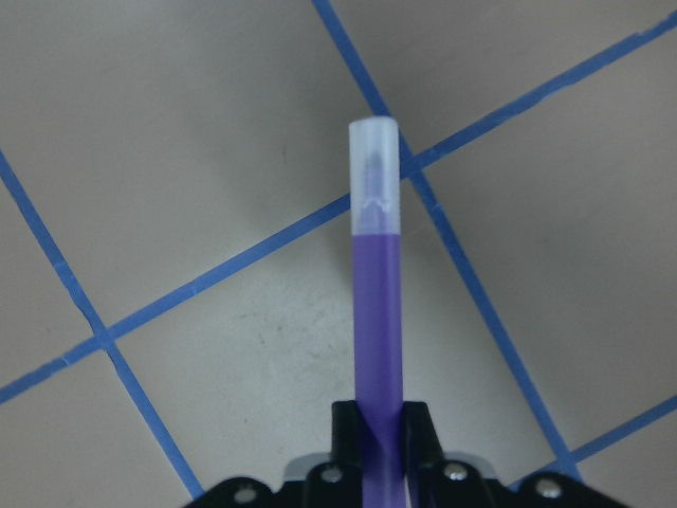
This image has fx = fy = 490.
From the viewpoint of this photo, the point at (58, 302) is 34.8 centimeters away.
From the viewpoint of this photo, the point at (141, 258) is 34.6 centimeters away.
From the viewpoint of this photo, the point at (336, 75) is 33.6 centimeters away.
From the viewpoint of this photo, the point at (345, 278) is 34.8 centimeters away.
